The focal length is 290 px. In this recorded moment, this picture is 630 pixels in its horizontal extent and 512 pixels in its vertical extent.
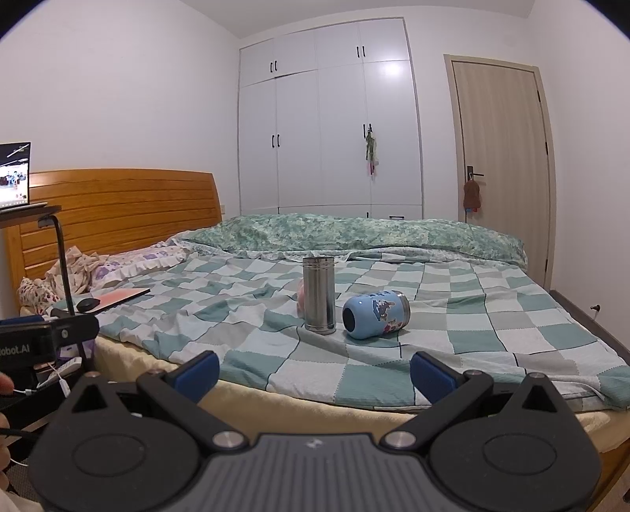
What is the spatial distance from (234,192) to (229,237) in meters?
1.321

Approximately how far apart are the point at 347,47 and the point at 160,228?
2238 millimetres

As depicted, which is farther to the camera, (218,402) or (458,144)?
(458,144)

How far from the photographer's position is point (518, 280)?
775mm

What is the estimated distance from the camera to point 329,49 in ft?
6.794

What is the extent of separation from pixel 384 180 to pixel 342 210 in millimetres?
444

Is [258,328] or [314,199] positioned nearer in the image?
[258,328]

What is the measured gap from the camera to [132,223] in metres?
1.503

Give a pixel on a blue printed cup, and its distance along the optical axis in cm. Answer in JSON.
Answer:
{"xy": [375, 314], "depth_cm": 51.3}

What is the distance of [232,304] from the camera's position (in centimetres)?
73.2

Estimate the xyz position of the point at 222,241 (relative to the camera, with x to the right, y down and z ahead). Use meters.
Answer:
(-0.523, -0.233, 1.535)

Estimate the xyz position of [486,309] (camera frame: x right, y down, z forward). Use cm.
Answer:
(39.2, 5.9, 60.3)

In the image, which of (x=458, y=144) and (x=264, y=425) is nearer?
(x=264, y=425)

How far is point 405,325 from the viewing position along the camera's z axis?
1.879 ft

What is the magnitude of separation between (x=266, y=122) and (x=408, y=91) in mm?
1340

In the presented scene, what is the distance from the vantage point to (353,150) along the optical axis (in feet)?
7.471

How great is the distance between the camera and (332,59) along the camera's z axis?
2095 millimetres

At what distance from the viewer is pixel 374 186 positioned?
2.298 metres

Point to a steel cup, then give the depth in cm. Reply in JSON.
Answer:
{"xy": [319, 294], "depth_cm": 55.8}
